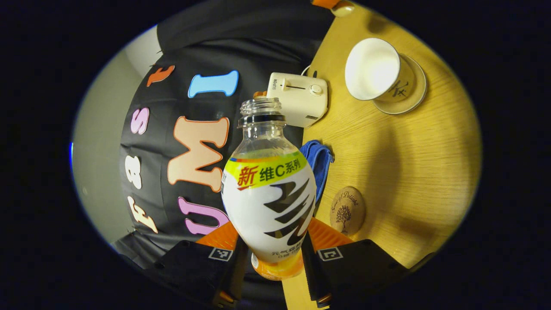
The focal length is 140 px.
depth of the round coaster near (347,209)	173 mm
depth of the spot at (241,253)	70 mm
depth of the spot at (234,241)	79 mm
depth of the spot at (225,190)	71 mm
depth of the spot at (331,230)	91 mm
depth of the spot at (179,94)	573 mm
